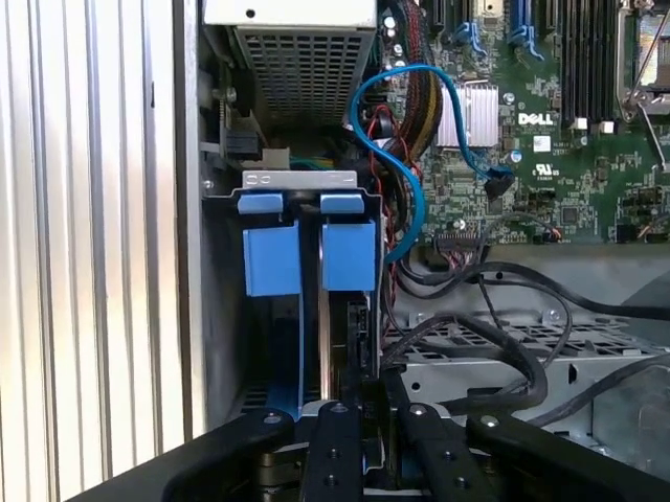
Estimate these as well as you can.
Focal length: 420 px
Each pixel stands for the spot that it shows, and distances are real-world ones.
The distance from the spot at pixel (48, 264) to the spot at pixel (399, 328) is 25.7 cm.
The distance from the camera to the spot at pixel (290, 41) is 15.8 cm.
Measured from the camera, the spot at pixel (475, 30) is 29.5 cm away.
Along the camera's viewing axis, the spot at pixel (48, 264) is 29.7 cm out.
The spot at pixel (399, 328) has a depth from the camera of 29.0 cm.
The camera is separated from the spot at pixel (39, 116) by 29.3 cm.
